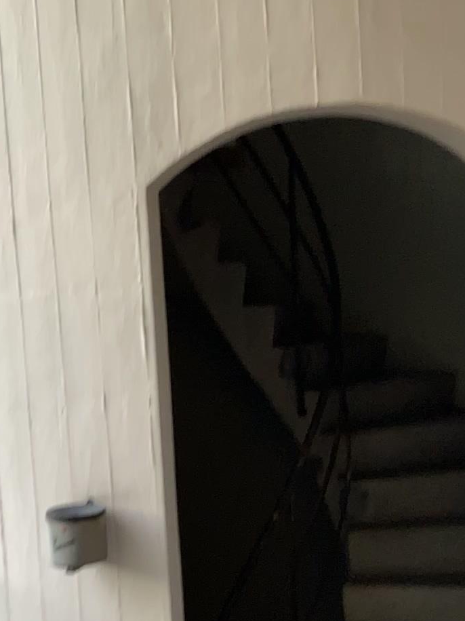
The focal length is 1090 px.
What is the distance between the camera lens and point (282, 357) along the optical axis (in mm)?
4606

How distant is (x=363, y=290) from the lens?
468cm

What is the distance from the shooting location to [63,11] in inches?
116

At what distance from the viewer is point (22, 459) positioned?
3.04 m

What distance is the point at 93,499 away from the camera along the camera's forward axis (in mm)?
2954

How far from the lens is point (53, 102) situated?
9.73 feet

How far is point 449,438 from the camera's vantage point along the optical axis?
465cm

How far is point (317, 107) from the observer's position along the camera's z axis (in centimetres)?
288
